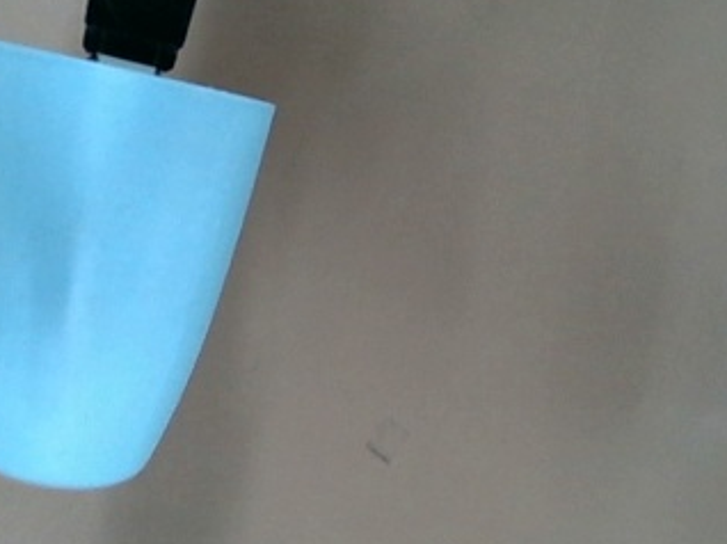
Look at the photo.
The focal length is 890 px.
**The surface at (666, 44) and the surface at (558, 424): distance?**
The estimated distance from the surface at (558, 424) to the surface at (666, 44) is 10.1 inches.

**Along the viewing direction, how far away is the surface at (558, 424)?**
The z-distance from the camera to the surface at (558, 424) is 23.7 inches.

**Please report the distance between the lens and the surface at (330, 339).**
The image puts the surface at (330, 339) at a depth of 22.1 inches.

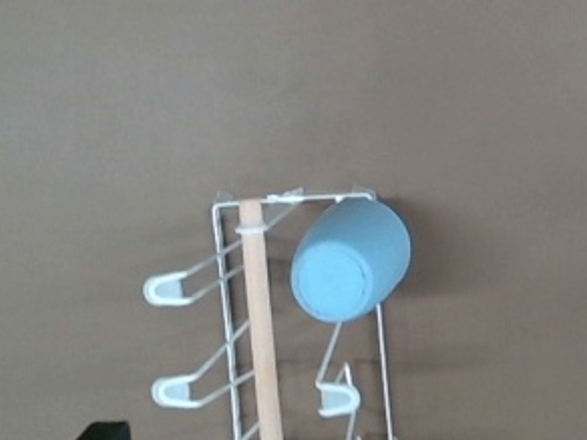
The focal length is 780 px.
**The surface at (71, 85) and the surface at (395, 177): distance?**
The estimated distance from the surface at (395, 177) to the surface at (71, 85) is 11.0 inches.

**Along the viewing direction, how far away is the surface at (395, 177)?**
The z-distance from the camera to the surface at (395, 177) is 25.1 inches.

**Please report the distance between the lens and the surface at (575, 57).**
The image puts the surface at (575, 57) at a depth of 23.7 inches.

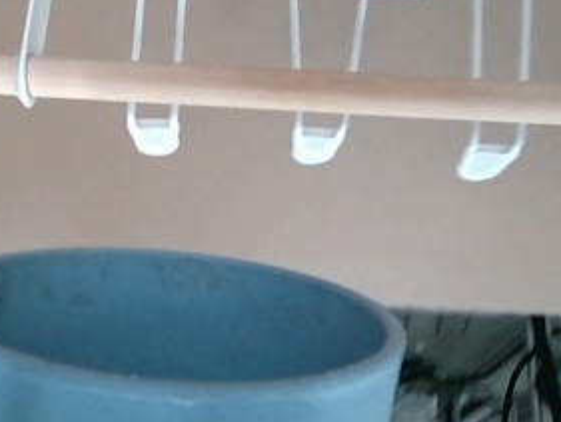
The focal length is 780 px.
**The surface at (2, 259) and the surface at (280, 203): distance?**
The estimated distance from the surface at (280, 203) to the surface at (2, 259) is 23.0 inches.

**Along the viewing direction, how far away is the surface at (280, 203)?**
The z-distance from the camera to the surface at (280, 203) is 28.2 inches.

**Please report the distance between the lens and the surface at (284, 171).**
The image puts the surface at (284, 171) at a depth of 26.1 inches.

